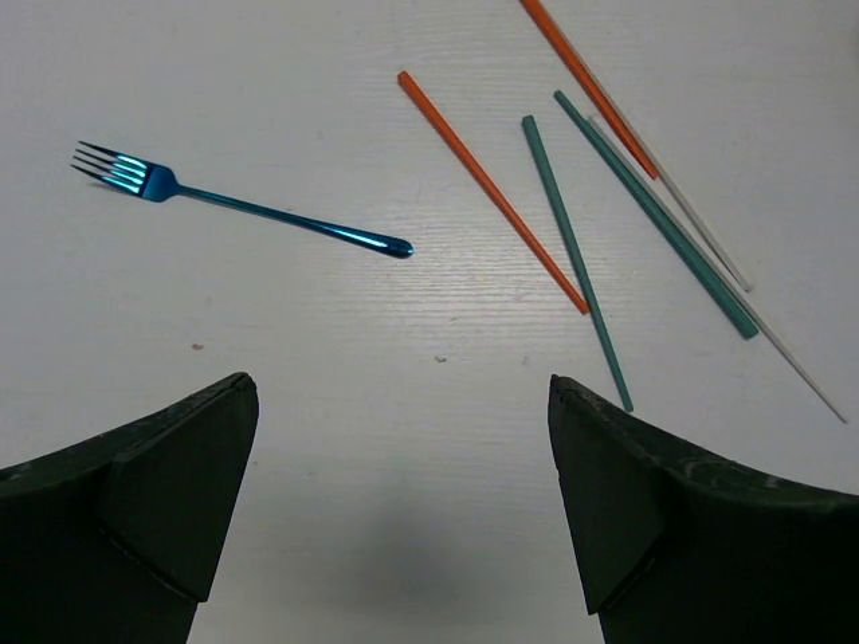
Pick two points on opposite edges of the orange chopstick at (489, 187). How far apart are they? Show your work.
Physical span ≈ 18.8 cm
Edges: (400, 74), (587, 311)
Span in pixels = √((587 - 400)² + (311 - 74)²) = 302 px
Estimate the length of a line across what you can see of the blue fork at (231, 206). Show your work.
Physical span ≈ 22.2 cm
Edges: (73, 157), (397, 257)
Span in pixels = √((397 - 73)² + (257 - 157)²) = 339 px
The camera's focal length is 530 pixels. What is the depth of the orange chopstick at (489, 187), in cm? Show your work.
Distance from the camera = focal length × physical span / span in pixels = 530 × 18.8 / 302 = 33.0 cm
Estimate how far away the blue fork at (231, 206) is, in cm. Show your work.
Distance from the camera = focal length × physical span / span in pixels = 530 × 22.2 / 339 = 34.7 cm
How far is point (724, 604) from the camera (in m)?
0.065
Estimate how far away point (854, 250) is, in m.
0.311
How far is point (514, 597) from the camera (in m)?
0.301
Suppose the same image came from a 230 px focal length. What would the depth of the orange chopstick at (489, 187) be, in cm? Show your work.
Distance from the camera = focal length × physical span / span in pixels = 230 × 18.8 / 302 = 14.3 cm
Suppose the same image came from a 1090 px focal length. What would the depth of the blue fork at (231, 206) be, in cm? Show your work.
Distance from the camera = focal length × physical span / span in pixels = 1090 × 22.2 / 339 = 71.4 cm
